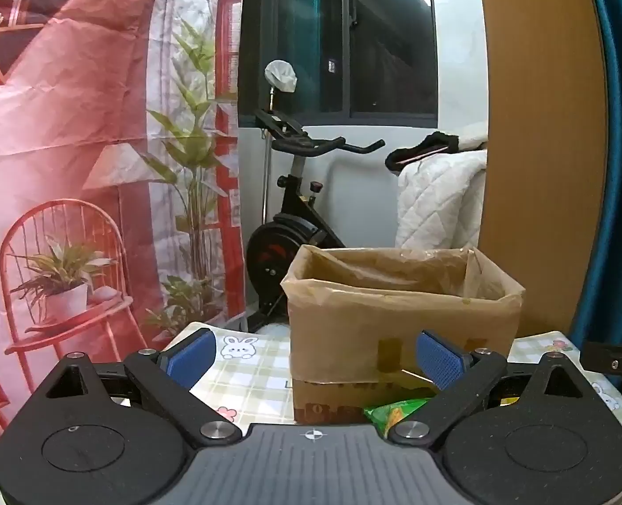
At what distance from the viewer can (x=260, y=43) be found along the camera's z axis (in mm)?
1538

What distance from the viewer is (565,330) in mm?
627

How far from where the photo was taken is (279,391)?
48.4 cm

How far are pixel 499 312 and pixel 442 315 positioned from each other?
6.7cm

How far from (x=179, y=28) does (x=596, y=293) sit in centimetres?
133.4

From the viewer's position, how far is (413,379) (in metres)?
0.369

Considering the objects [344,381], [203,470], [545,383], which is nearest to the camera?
[203,470]

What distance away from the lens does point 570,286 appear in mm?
605

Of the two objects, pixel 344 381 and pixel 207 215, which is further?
pixel 207 215

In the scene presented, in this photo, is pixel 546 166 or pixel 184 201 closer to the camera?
pixel 546 166

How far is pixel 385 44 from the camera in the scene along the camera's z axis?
1282 millimetres

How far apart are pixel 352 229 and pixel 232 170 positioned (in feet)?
2.090

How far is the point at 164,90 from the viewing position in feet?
2.642

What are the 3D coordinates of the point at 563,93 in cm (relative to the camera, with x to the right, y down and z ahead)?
(55.9, -35.5, 50.1)

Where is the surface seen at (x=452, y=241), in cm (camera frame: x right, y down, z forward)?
(39.3, -3.1, 85.7)

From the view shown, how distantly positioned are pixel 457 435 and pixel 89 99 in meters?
0.911

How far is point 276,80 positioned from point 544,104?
1.331m

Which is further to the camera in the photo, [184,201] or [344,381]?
[184,201]

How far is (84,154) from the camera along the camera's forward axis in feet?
2.127

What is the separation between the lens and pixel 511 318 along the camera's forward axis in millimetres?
317

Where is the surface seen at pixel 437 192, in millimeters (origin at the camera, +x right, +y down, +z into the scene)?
(346, -164, 844)

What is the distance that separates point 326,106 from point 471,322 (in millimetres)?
1475

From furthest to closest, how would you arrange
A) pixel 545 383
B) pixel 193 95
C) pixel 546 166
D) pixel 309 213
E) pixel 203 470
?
pixel 309 213, pixel 193 95, pixel 546 166, pixel 545 383, pixel 203 470
